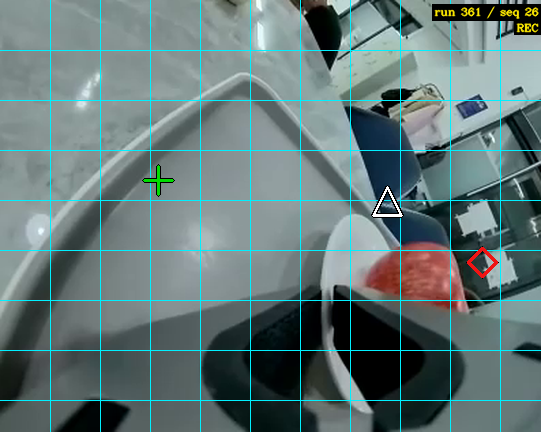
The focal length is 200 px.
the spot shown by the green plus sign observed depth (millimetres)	100
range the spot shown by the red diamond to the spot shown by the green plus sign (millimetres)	3674
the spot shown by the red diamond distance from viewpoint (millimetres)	2005
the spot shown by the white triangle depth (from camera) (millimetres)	559
